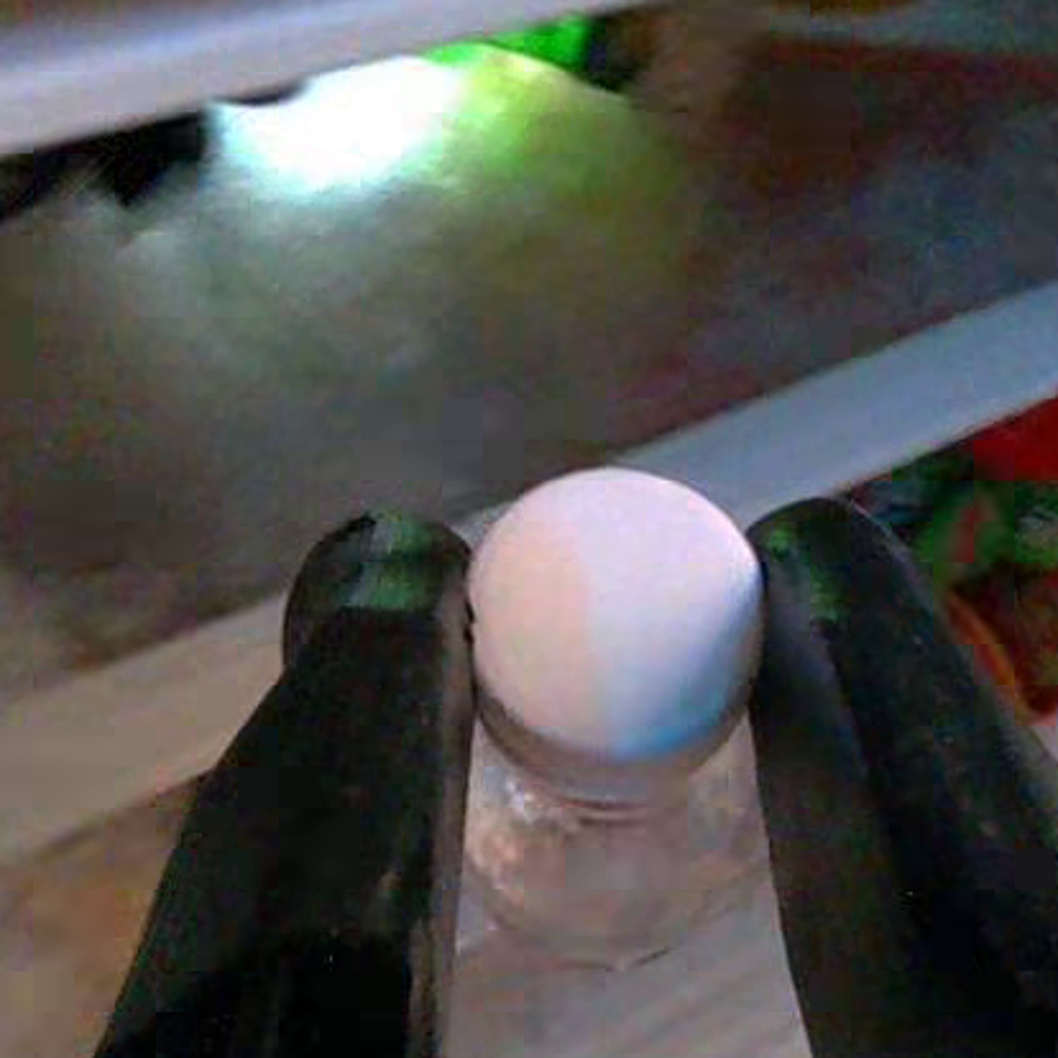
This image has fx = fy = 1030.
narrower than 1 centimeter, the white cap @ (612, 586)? No.
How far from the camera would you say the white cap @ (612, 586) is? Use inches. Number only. 3.4
